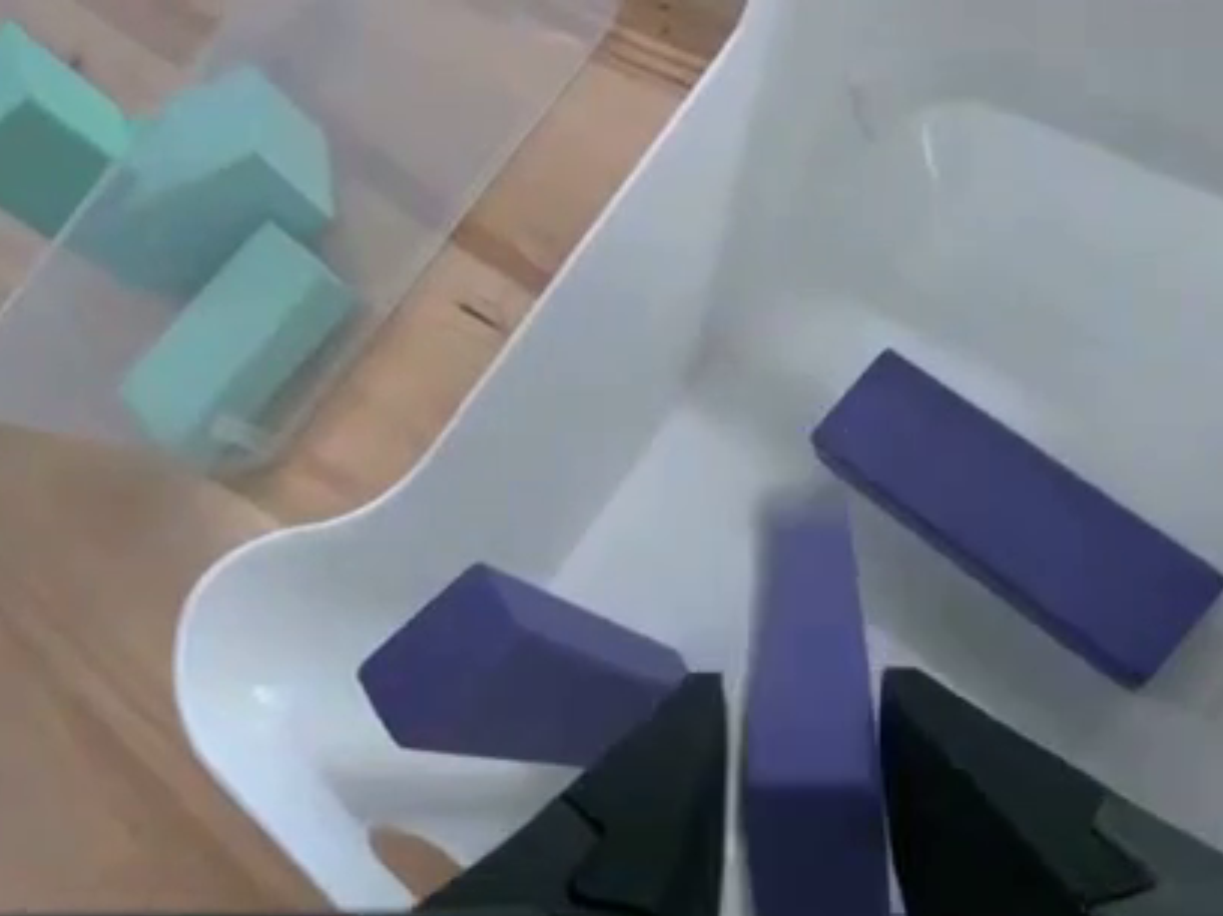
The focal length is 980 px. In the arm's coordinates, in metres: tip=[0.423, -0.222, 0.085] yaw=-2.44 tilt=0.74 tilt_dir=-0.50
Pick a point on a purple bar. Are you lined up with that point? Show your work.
Purple bar: at (809, 737)
Where the gripper would land, going straight down: (813, 710)
Gap right in the image ≈ 0.001 m
Gap up in the image ≈ -0.003 m
Image right, in the arm's axes = (cos(yaw), sin(yaw)) = (cos(-2.44), sin(-2.44)) = (-0.764, -0.645)
Image up, in the arm's axes = (-sin(yaw), cos(yaw)) = (0.645, -0.764)
Move = gap right * image right + gap up * image up = 0.001 * (-0.764, -0.645) + (-0.003) * (0.645, -0.764) = (-0.003, 0.002) m
Goal = tip + move = (0.423, -0.222) + (-0.003, 0.002) = (0.420, -0.220) m
Distance to move = sqrt((-0.003)^2 + 0.002^2) = 0.004 m
Lined up (within 0.02 m)? 0.004 < 0.02, so yes
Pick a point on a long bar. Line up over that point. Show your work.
Long bar: at (1020, 557)
Where the gripper would land, going straight down: (813, 710)
Gap right in the image ≈ 0.023 m
Gap up in the image ≈ 0.037 m
Image right, in the arm's axes = (cos(yaw), sin(yaw)) = (cos(-2.44), sin(-2.44)) = (-0.764, -0.645)
Image up, in the arm's axes = (-sin(yaw), cos(yaw)) = (0.645, -0.764)
Move = gap right * image right + gap up * image up = 0.023 * (-0.764, -0.645) + 0.037 * (0.645, -0.764) = (0.006, -0.043) m
Goal = tip + move = (0.423, -0.222) + (0.006, -0.043) = (0.429, -0.265) m
Distance to move = sqrt(0.006^2 + (-0.043)^2) = 0.043 m
Lined up before the move (within 0.02 m)? 0.043 >= 0.02, so no
